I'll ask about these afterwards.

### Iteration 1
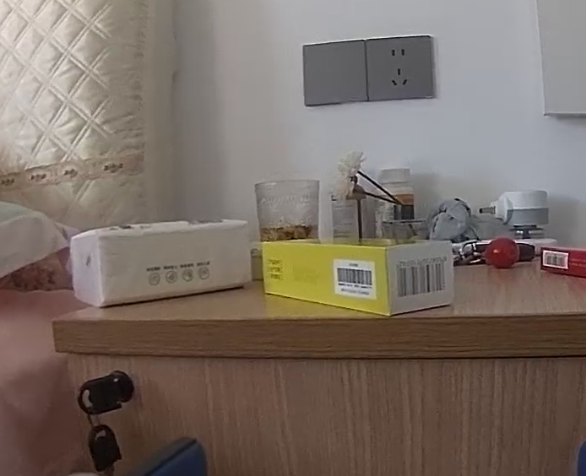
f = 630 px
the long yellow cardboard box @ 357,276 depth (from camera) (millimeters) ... 375
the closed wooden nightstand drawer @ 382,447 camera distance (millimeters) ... 369

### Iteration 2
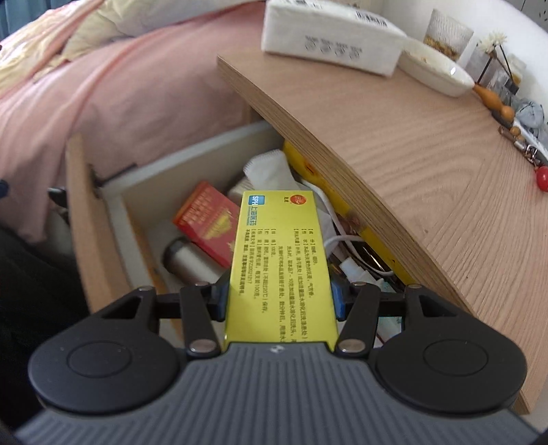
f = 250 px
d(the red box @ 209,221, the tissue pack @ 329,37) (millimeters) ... 210
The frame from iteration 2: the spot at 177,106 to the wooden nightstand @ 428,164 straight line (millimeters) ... 297
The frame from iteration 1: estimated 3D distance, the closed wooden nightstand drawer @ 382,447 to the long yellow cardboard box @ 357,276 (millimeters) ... 107

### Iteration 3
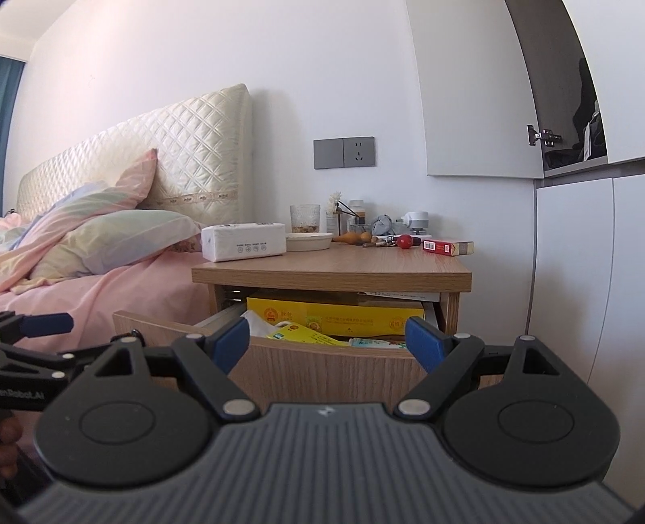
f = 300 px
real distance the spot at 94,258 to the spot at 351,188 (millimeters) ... 654
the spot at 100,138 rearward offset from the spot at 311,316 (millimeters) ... 433
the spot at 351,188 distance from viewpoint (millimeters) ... 811
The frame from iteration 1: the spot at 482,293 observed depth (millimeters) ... 416
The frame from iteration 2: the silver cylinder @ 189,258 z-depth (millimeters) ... 208

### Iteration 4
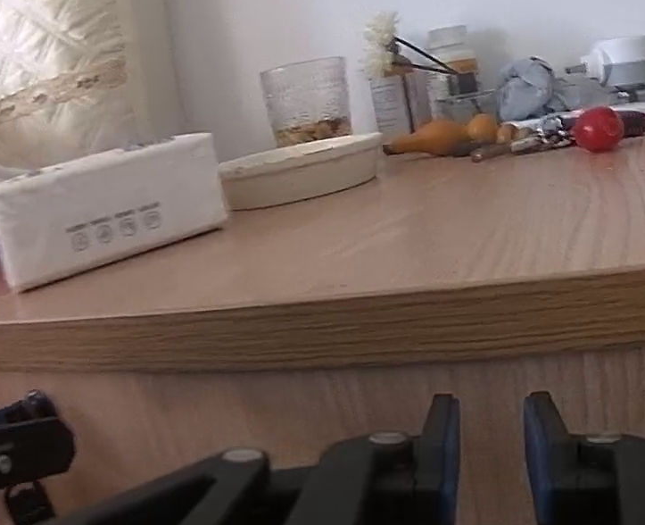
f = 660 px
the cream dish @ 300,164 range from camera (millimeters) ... 420
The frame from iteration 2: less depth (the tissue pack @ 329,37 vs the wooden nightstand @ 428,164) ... wooden nightstand
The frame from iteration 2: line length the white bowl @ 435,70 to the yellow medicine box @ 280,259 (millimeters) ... 273
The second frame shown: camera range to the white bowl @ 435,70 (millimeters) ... 215
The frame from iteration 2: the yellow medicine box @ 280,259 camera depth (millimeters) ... 122
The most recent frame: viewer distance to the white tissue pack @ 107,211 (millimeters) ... 351
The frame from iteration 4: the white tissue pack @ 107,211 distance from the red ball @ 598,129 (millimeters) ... 291
